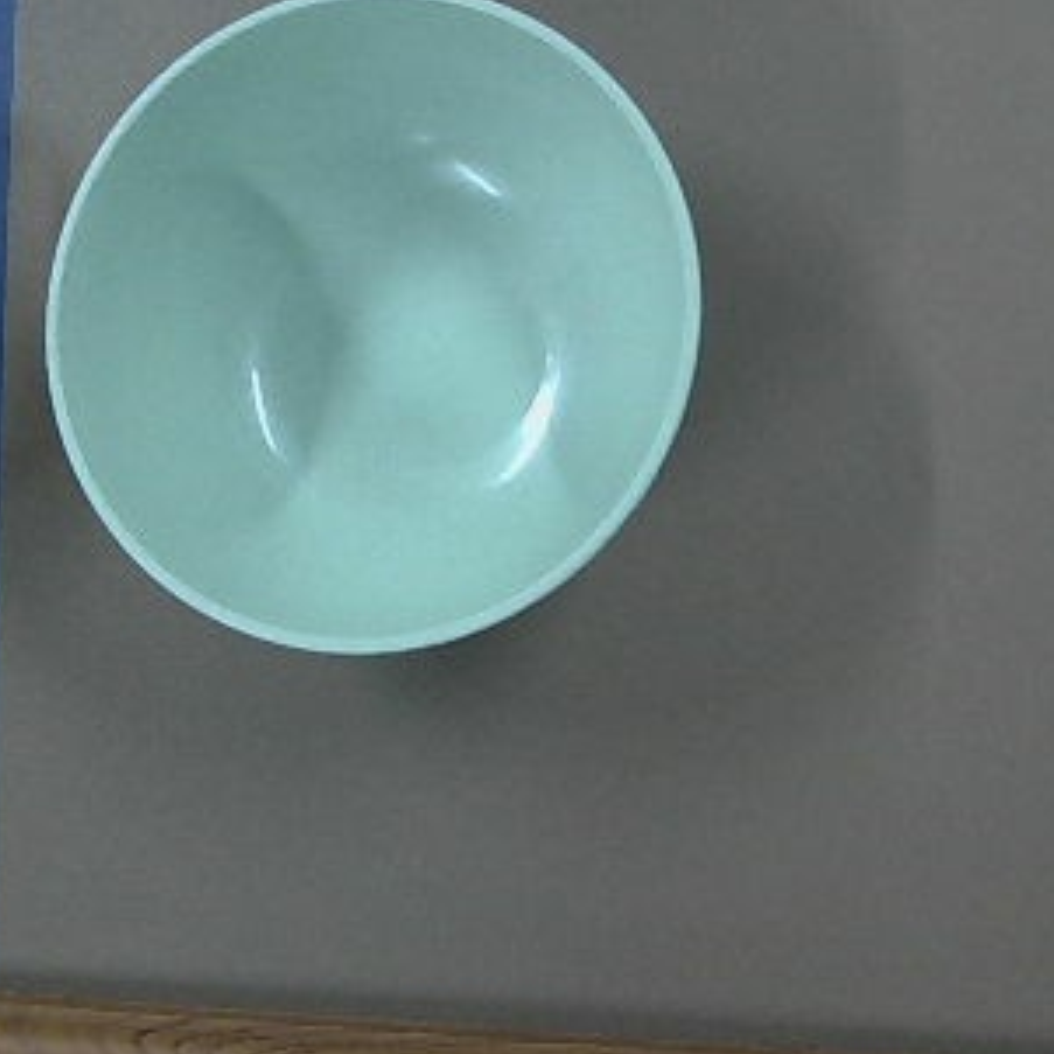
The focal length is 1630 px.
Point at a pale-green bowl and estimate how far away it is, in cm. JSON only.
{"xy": [376, 292], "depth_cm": 37.6}
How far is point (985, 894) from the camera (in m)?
0.341
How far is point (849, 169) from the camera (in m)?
0.367
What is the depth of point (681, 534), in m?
0.363
